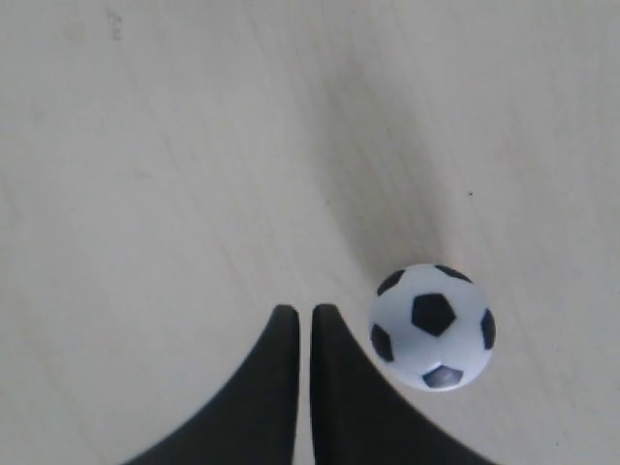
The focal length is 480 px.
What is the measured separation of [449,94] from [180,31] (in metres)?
0.083

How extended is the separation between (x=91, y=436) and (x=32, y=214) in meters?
0.083

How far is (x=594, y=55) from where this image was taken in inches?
5.33

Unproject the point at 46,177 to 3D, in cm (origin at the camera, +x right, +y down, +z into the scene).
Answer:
(-8.7, -1.1, 16.0)

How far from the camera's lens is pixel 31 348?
172mm

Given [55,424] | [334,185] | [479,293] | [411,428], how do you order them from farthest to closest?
[55,424] > [334,185] > [479,293] > [411,428]

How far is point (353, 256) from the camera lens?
0.503ft

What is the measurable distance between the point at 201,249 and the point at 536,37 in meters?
0.119

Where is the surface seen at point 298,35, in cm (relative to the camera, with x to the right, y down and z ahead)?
(-0.3, -5.3, 14.3)

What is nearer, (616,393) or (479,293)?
(479,293)

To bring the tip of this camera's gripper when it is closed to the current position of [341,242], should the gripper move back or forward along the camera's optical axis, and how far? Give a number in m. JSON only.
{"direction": "forward", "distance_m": 0.033}

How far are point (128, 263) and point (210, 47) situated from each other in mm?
76

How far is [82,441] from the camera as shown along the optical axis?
17.7cm

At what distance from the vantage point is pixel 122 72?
15.1 cm

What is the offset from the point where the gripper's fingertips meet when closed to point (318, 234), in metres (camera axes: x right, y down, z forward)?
(0.004, -0.025, 0.033)

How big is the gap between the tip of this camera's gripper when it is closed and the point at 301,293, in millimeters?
38

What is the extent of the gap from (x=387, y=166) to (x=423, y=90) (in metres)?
0.025

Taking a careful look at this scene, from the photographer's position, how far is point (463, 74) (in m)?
0.140

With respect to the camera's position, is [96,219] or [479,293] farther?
[96,219]

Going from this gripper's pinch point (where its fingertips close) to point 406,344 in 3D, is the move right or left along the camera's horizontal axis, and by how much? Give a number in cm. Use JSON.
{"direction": "right", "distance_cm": 2.6}

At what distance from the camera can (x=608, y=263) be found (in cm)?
14.5

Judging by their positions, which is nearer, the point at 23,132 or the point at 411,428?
the point at 411,428

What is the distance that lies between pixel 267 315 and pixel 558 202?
0.097m

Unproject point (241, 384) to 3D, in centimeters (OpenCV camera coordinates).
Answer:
(-1.1, 2.9, 8.0)

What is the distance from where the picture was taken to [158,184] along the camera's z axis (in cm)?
15.6

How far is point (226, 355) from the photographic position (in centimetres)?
16.4

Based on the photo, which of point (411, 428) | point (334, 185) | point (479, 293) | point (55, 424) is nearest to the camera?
point (411, 428)
